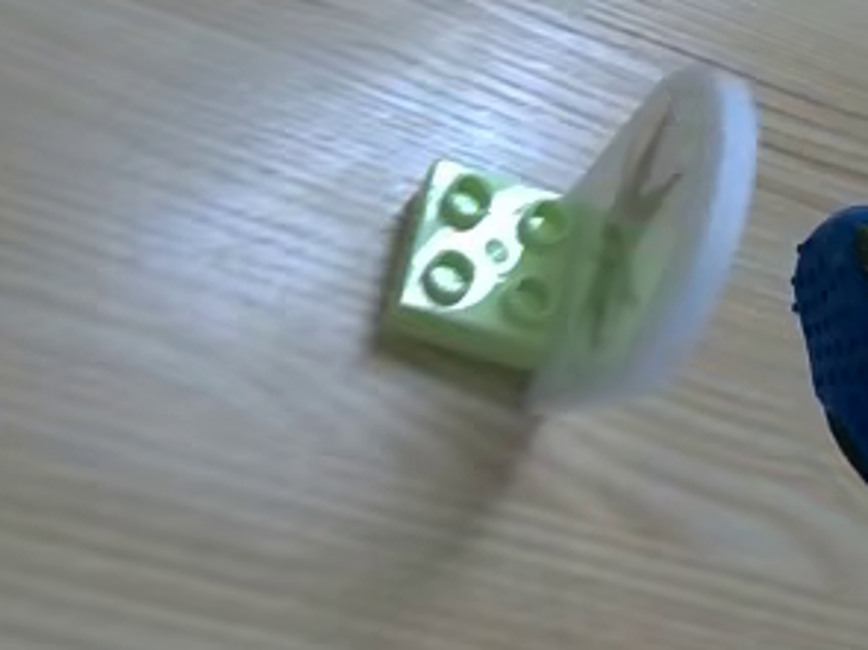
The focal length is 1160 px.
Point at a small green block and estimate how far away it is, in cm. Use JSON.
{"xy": [489, 242], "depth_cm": 22.7}
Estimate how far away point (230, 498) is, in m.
0.217
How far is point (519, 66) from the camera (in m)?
0.269
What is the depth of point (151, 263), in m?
0.226
